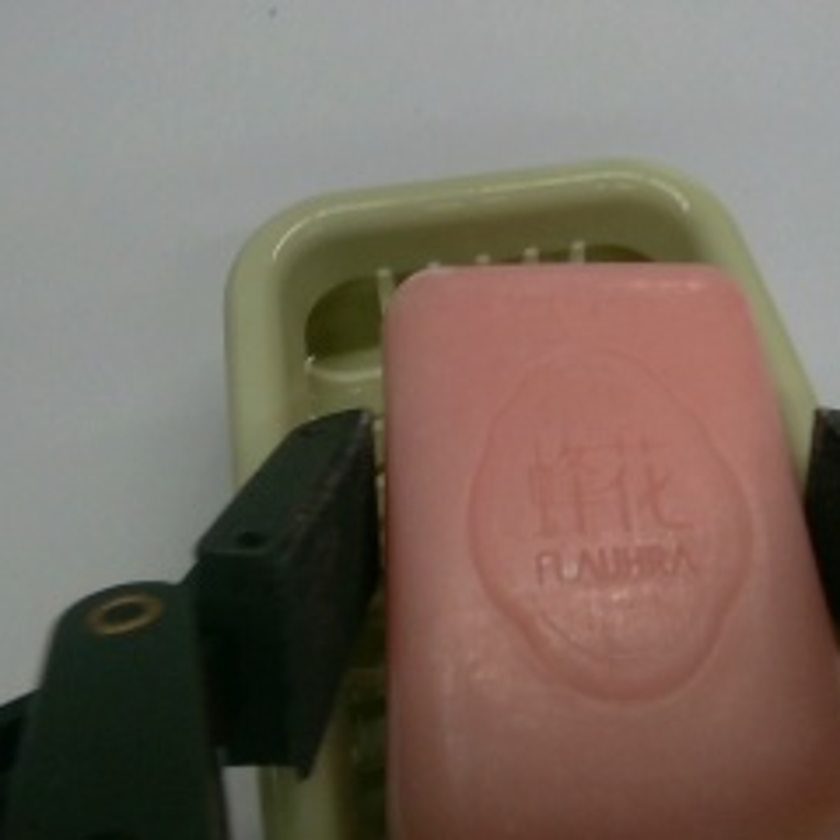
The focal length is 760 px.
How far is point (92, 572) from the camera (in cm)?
12.8
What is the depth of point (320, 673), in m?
0.073
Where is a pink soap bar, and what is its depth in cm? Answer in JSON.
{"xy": [621, 701], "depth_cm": 7.2}
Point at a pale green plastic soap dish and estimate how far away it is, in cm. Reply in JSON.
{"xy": [610, 211], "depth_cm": 13.3}
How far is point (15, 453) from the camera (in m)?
0.136
